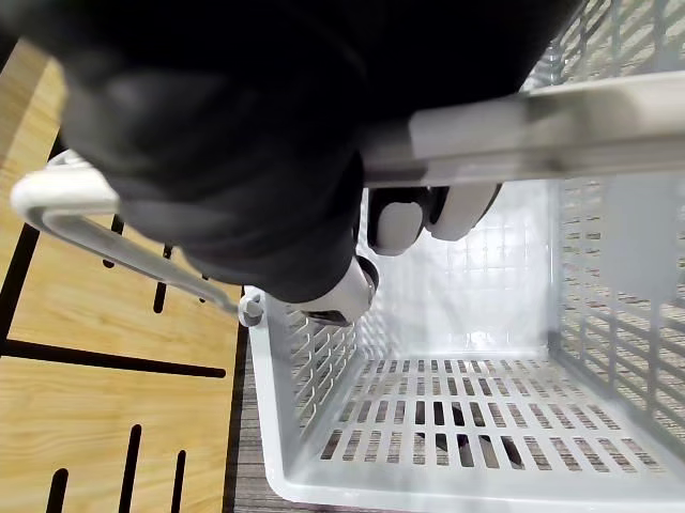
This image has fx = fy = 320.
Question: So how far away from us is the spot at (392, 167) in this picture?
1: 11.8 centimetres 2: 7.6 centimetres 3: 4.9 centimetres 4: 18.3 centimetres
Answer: 2

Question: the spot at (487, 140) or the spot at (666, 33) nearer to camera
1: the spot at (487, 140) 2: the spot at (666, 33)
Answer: 1

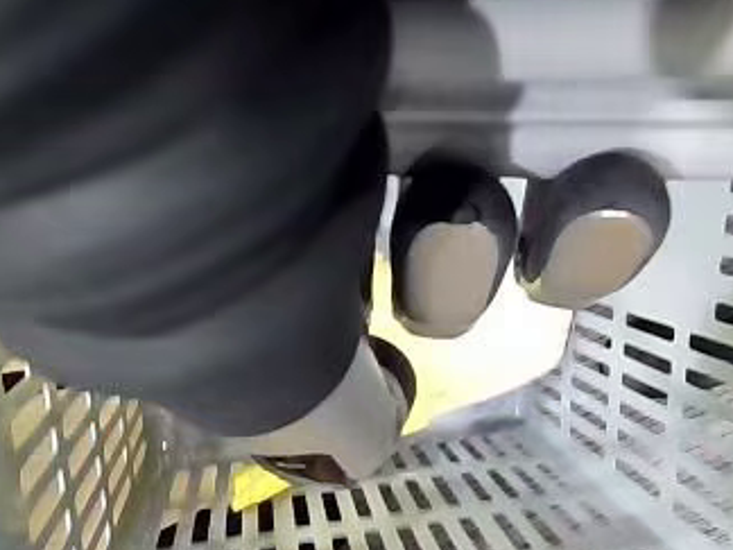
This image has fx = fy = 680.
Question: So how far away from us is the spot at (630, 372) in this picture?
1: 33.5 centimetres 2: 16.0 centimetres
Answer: 1

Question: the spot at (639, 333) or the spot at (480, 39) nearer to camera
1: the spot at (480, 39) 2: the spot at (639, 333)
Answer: 1

